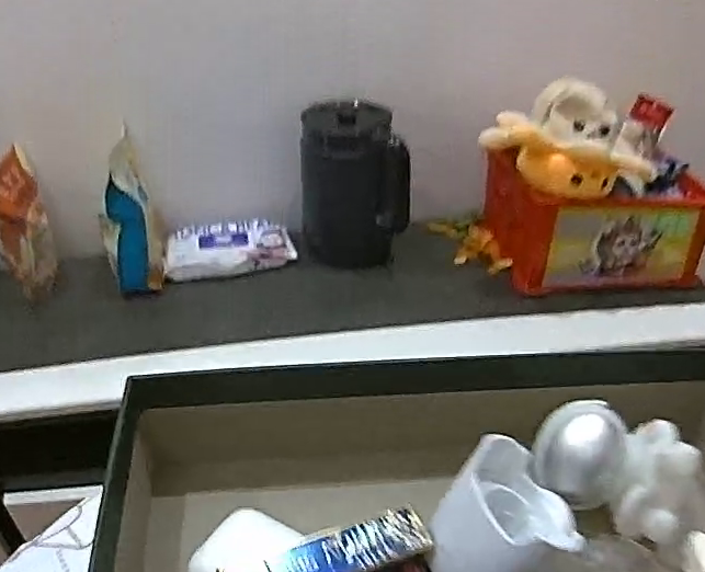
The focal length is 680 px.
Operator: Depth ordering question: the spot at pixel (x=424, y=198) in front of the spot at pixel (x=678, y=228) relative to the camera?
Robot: no
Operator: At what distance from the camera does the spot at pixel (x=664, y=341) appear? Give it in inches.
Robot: It's roughly 35.4 inches from the lens.
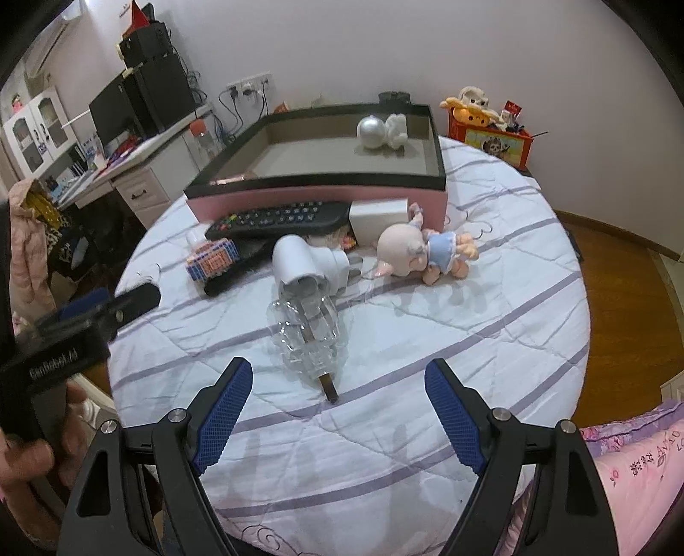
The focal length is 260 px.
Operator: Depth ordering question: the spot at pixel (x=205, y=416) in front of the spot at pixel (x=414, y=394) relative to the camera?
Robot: yes
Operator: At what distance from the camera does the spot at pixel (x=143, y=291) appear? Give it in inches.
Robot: It's roughly 5.0 inches from the lens.
